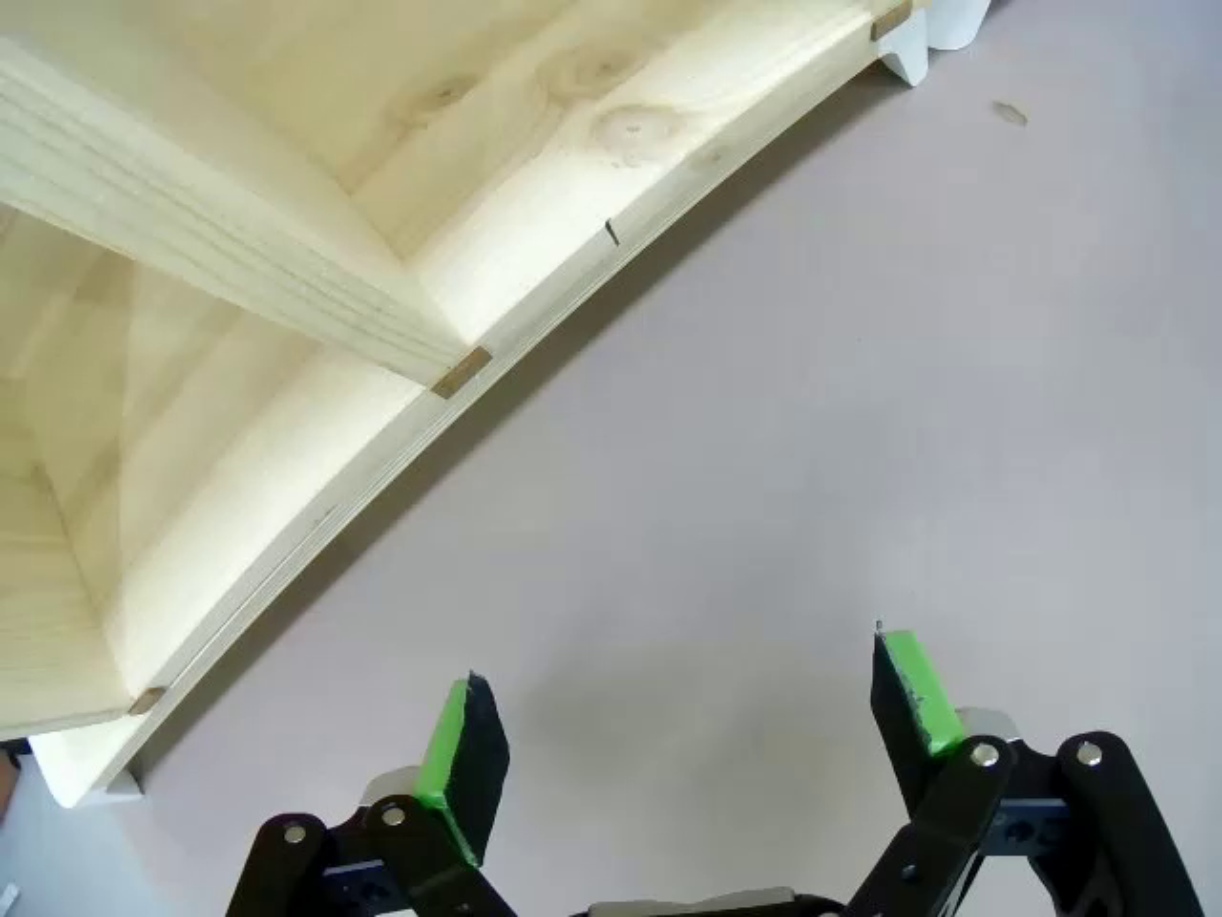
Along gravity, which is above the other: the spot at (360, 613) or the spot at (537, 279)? spot at (537, 279)
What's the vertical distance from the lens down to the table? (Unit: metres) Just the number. 0.247
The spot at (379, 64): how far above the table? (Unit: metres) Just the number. 0.072
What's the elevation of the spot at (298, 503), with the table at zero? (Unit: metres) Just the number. 0.071
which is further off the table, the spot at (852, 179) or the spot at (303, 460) spot at (303, 460)
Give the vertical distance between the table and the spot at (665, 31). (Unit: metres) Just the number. 0.070
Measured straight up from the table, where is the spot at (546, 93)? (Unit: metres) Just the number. 0.070
